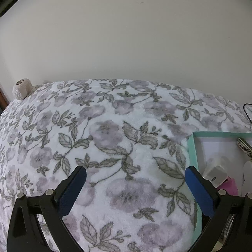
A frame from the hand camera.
Tell me the distance from the camera to the box at [191, 143]. Answer in centimeters. Answer in a sentence. Answer: From the viewpoint of this photo, the box at [191, 143] is 17.5 cm away.
Estimate the camera's range to the point at [47, 118]. Answer in centimeters. Answer in a sentence. Answer: The point at [47, 118] appears at a camera distance of 28.6 cm.
From this vantage point, how far off is the point at [174, 47], in centimeters? Tell me briefly. Answer: The depth of the point at [174, 47] is 26.4 cm.
depth from camera for the point at [232, 126]
Answer in centimeters. Answer in a sentence. Answer: The range from the camera to the point at [232, 126] is 20.5 cm.
What's the distance from my viewpoint to the point at [142, 99], in centimeters? Answer in a sentence. Answer: Relative to the camera, the point at [142, 99] sits at a depth of 28.4 cm.
Next, the distance between the point at [199, 56] and the box at [191, 143]. Answer in centimeters. Answer in a sentence. Answer: In the real scene, the point at [199, 56] and the box at [191, 143] are separated by 26.9 cm, point to point.
